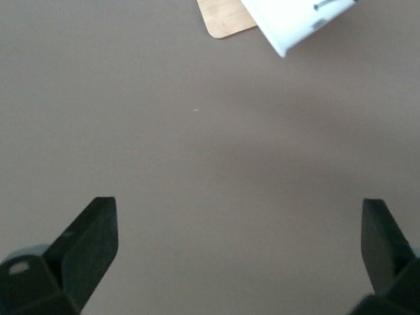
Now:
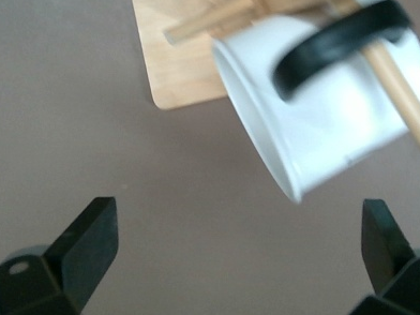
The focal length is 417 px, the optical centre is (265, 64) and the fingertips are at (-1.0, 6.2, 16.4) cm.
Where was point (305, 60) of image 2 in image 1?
out of view
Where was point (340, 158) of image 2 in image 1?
[311, 10]
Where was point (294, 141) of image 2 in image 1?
out of view
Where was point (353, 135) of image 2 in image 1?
out of view
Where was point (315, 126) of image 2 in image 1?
out of view
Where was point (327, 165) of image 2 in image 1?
[301, 21]
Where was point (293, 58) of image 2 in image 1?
out of view
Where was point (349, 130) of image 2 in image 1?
out of view
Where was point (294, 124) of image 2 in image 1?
out of view
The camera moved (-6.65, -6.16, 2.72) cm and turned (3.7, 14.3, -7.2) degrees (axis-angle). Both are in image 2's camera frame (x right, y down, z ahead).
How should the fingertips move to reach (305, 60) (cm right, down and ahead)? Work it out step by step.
Same point in image 1: out of view, so can't triangulate
Estimated depth ≈ 15.6 cm
Right of the camera = (x - centre x) * depth / focal length = (305 - 265) * 15.6 / 417 = 1.5 cm
Down from the camera = (y - centre y) * depth / focal length = (60 - 64) * 15.6 / 417 = -0.1 cm
Offset = (right, down, depth) - fingertips = (1.5, -0.1, 15.6) - (-1.0, 6.2, 16.4) = (2.5, -6.3, -0.8) cm
If I closed now, would that point be between the fingertips? no
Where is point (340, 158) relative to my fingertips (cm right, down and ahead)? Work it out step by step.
Same point in image 1: (311, 10)
Lens distortion: small
With the camera's turn undone = (311, 10) rotated by (-3.7, -14.3, 7.2) degrees = (211, 37)
Parallax in x = 211 - 340 = -129 px
Pixels from centre = 211 - 265 = -54 px
Depth = (focal length * move right - pixels from centre * move ahead) / parallax = (417 * (-6.65) - (-54) * 2.72) / (-129) = (-2773.05 - (-146.88)) / (-129) = -2626.17 / (-129) = 20.4 cm
Right of the camera = (x - centre x) * depth / focal length = (340 - 265) * 20.4 / 417 = 3.7 cm
Down from the camera = (y - centre y) * depth / focal length = (158 - 64) * 20.4 / 417 = 4.6 cm
Offset = (right, down, depth) - fingertips = (3.7, 4.6, 20.4) - (-1.0, 6.2, 16.4) = (4.7, -1.6, 4.0) cm
If I closed now, would that point be between the fingertips? no
